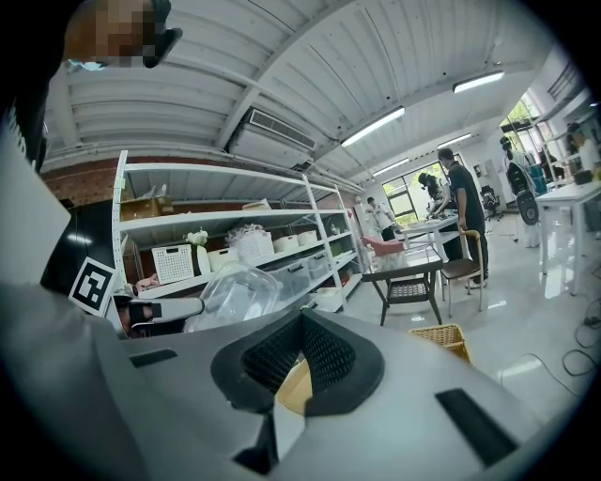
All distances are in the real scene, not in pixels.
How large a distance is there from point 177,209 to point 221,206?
488 millimetres

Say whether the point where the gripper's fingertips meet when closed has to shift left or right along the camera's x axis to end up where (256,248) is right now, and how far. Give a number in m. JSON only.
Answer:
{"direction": "left", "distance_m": 0.368}

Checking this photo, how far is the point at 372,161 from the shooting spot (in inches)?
142.04

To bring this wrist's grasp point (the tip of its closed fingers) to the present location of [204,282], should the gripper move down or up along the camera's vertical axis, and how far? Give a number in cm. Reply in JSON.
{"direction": "down", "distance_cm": 21.8}

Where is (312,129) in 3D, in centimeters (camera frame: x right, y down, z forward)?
(16.8, -191.0, 208.8)

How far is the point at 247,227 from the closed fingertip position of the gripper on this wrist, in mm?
1185

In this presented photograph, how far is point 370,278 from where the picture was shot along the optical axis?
1.053 metres

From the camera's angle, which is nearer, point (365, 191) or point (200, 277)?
point (200, 277)

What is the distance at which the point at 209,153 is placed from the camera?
1.477 meters

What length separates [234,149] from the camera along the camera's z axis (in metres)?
1.641

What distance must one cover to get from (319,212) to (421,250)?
4.267 ft

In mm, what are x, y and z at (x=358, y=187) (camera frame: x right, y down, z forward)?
(1939, -1821, 4592)

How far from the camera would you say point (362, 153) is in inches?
126.76

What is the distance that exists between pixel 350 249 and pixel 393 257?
4.585 feet

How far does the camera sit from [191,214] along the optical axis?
0.803 m

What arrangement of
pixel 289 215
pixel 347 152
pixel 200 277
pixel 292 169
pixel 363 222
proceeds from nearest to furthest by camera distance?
pixel 200 277 → pixel 289 215 → pixel 292 169 → pixel 347 152 → pixel 363 222

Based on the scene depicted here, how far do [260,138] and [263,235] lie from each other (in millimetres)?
1390

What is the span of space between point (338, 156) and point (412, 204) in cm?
327.4

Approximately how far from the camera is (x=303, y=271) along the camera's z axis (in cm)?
134.8

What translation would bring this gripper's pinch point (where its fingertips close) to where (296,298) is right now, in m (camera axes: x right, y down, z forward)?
(-0.049, 0.478, 1.125)

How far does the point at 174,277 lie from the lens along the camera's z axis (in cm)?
66.3

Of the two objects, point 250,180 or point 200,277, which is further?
point 250,180

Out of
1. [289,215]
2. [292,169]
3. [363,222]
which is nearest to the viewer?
[289,215]

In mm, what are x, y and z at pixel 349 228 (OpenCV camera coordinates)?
(877, -203, 2551)

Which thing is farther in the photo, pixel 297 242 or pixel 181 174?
pixel 297 242

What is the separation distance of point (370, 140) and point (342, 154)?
0.742 m

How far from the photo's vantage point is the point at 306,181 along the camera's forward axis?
1.906 m
